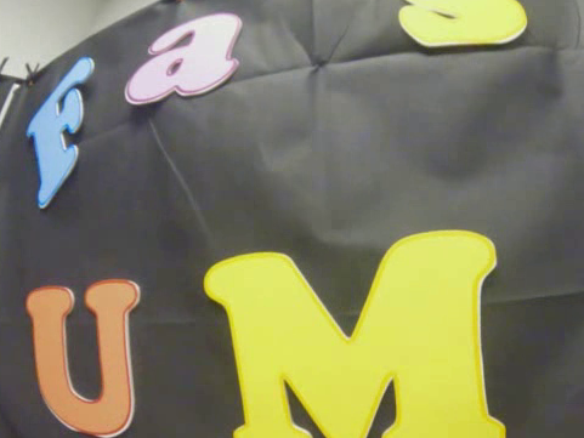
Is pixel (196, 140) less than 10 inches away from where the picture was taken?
No.

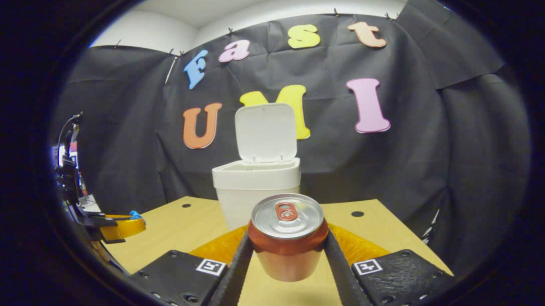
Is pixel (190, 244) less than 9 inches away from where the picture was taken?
No.

